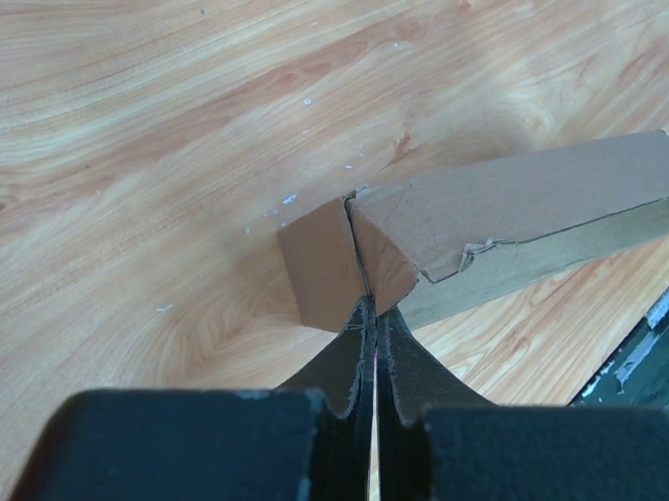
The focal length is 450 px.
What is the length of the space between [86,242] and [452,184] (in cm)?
15.6

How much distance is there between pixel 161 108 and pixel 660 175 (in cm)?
21.5

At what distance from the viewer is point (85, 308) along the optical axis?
0.201 metres

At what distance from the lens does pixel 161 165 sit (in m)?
0.216

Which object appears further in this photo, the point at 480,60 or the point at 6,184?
the point at 480,60

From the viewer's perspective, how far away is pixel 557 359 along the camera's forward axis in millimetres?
288

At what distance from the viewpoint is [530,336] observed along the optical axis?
0.282 meters

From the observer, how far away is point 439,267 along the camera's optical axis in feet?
0.385

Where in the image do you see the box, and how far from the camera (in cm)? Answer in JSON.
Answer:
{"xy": [514, 209], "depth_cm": 14.1}

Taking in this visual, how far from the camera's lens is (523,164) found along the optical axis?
0.550ft

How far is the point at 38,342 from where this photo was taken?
7.67 inches

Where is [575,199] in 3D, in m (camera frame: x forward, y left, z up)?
(0.145, -0.082, 0.017)

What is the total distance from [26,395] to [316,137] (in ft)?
0.563

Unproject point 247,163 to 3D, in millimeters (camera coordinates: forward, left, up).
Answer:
(229, 42, 43)

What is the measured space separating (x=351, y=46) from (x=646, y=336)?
297 millimetres

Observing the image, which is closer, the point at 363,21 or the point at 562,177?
the point at 562,177

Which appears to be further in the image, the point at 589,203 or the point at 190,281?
the point at 190,281

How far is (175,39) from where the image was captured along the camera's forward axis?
0.222m
